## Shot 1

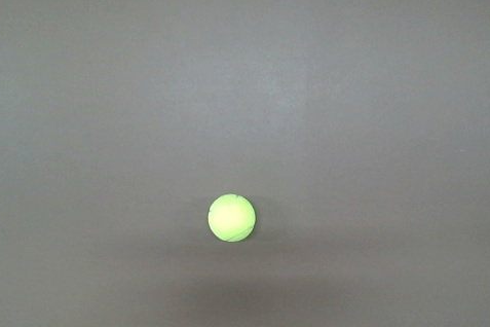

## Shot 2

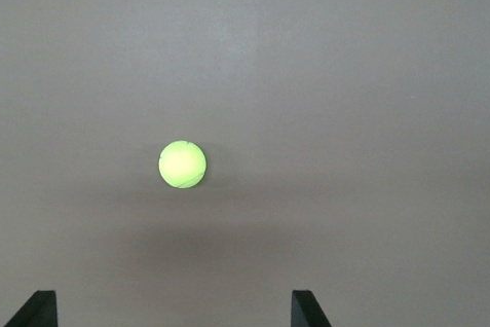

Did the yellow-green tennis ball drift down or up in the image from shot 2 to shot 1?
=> Down
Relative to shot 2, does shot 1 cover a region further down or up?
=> Up
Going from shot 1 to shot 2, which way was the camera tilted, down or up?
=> Down
